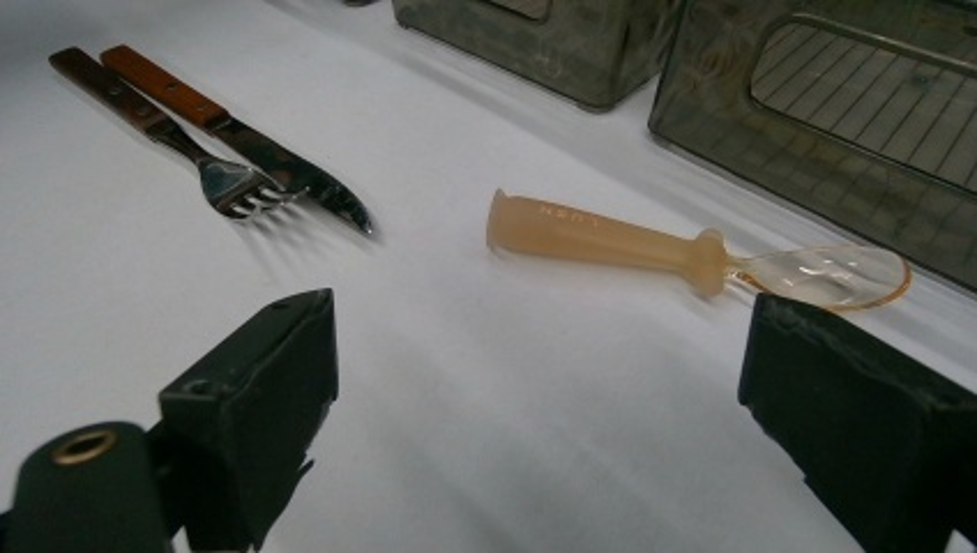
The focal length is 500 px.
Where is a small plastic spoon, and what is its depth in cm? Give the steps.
Location: (842, 277)
Endpoints: (489, 227), (907, 289)
Span in the image = sqrt((907 - 489)^2 + (289 - 227)^2) = 423 px
Actual span: about 13.7 cm
Distance from the camera = focal length * actual span / span in the image = 500 * 13.7 / 423 = 16.2 cm
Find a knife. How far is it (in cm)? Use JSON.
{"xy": [282, 167], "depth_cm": 20.1}
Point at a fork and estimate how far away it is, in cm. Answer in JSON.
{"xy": [243, 192], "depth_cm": 19.5}
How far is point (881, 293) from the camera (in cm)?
16.1
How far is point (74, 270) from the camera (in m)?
0.18
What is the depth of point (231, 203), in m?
0.19
